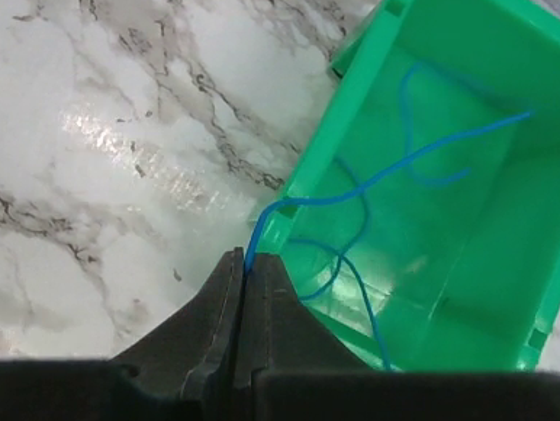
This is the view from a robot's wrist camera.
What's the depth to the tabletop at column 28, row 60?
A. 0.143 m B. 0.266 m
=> B
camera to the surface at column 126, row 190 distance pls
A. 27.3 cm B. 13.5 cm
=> A
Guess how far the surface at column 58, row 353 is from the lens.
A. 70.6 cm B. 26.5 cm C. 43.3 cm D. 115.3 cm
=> B
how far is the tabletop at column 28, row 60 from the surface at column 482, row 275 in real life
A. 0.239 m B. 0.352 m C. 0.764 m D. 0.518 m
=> A
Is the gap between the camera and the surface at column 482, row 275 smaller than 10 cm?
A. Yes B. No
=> B
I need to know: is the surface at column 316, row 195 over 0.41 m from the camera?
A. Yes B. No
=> B
